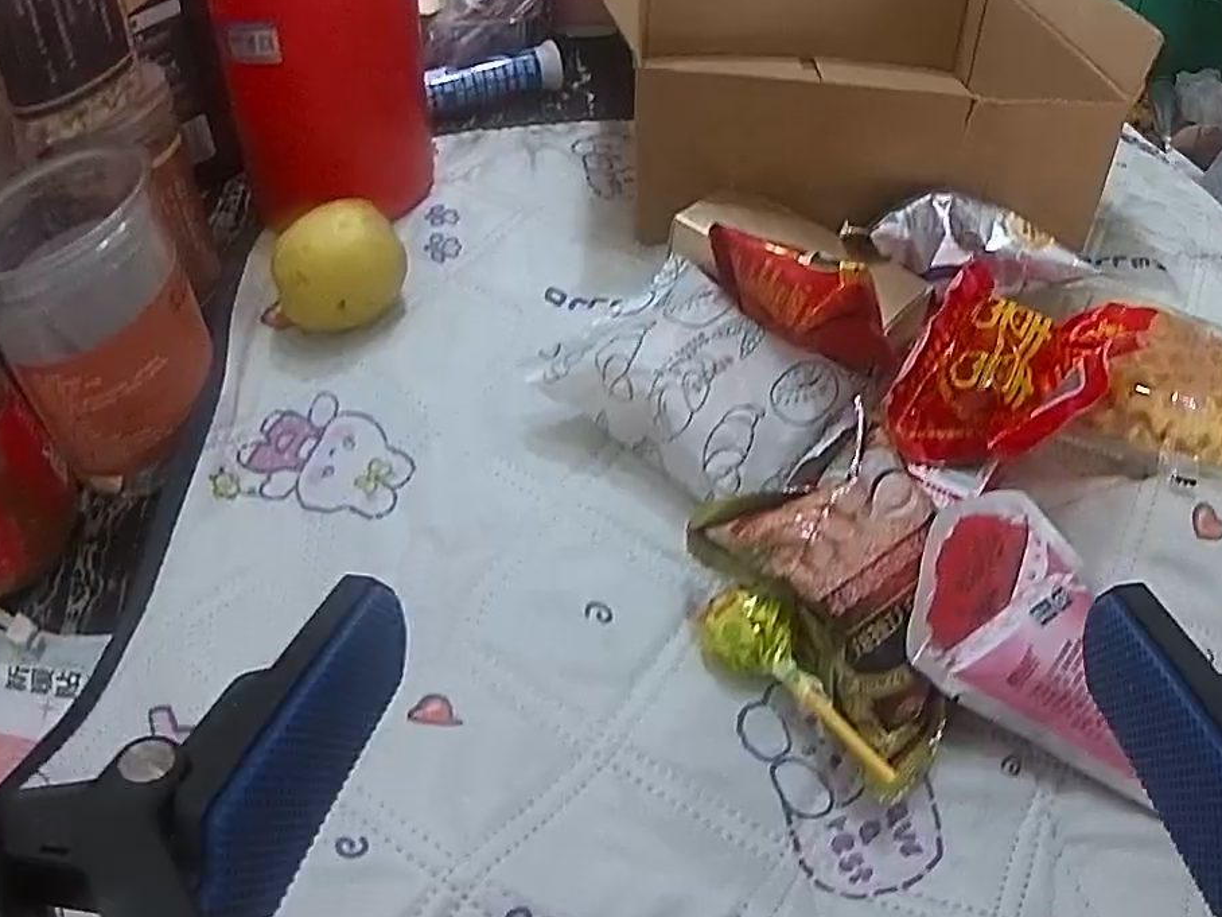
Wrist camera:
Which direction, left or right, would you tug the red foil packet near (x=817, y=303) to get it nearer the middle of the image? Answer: left
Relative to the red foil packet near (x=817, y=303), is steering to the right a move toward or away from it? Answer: toward
